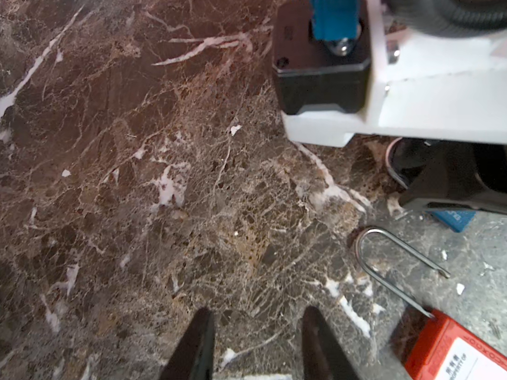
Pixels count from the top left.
Input: Which side of the fingers is the padlock at x=466, y=374 on, and how far over? A rough figure will do.
Output: 12 centimeters to the right
Input: Distance the end effector must still advance to draw even with the padlock at x=466, y=374? A rough figure will do.
Output: 4 centimeters
